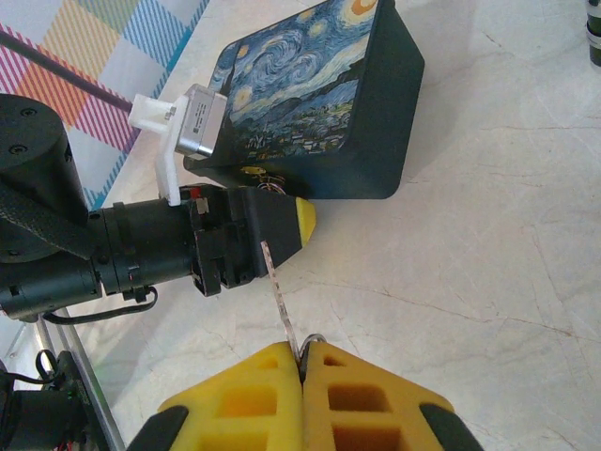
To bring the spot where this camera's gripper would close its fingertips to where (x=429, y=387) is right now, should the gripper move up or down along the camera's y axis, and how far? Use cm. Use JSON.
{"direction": "down", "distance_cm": 5.6}

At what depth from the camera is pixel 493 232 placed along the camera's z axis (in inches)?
8.39

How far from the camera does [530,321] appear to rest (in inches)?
7.38

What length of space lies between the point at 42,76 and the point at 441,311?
2.180 ft

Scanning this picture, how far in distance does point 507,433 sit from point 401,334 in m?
0.071

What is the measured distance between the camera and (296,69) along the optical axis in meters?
0.259

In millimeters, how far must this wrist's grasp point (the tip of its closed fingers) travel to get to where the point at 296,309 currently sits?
194

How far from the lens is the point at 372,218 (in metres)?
0.269

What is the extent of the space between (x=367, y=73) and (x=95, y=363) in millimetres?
457

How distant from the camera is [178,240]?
0.231m

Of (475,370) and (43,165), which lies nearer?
(43,165)

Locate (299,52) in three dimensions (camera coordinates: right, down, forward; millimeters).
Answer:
(2, -125, 263)

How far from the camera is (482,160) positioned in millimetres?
232

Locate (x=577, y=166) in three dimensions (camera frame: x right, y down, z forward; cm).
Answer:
(15.2, -3.2, 19.7)

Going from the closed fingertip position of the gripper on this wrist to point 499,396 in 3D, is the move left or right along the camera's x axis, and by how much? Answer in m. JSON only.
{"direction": "right", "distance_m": 0.101}

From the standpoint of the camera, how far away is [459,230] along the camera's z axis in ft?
0.741

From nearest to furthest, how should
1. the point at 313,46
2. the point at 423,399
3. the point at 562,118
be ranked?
1. the point at 423,399
2. the point at 562,118
3. the point at 313,46

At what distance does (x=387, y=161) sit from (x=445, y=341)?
0.117m

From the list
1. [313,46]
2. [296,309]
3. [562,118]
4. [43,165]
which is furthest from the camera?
[296,309]

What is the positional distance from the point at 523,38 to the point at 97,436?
20.41 inches

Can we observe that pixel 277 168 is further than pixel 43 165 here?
Yes

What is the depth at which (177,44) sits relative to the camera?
0.687 metres

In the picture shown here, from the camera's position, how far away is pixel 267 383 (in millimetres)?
71

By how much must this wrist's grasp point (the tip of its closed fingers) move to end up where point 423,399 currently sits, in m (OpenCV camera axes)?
(0.021, -0.005, -0.029)

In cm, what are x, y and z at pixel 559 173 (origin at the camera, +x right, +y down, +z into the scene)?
(14.5, -3.0, 20.2)

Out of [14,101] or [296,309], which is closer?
[14,101]

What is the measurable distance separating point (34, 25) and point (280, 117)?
53.4 cm
